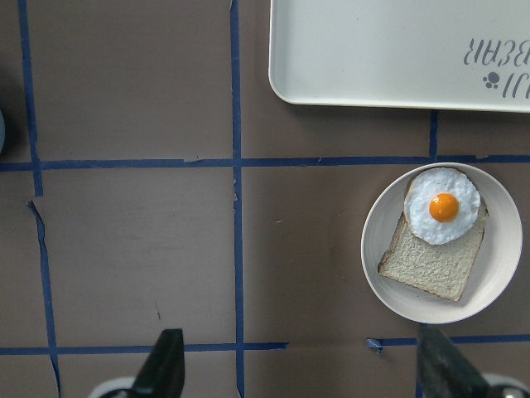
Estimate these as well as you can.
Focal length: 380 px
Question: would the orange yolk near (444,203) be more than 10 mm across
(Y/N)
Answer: Y.

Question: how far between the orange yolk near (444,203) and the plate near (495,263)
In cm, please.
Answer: About 11.5 cm.

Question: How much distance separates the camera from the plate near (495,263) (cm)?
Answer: About 47.7 cm.

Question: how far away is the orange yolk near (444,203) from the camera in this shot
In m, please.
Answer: About 0.443 m.

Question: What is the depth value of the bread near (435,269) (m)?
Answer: About 0.471 m.

